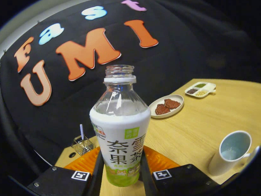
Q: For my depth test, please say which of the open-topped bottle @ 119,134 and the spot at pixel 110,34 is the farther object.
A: My answer is the spot at pixel 110,34.
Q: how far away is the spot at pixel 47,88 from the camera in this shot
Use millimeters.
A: Roughly 496 mm from the viewpoint.
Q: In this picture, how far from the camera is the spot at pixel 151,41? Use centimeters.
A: I'd estimate 60.4 cm.
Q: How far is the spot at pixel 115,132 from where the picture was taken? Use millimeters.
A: Approximately 80 mm.
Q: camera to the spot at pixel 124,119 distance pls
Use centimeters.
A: Around 7.8 cm.
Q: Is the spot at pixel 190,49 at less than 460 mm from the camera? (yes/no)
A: no
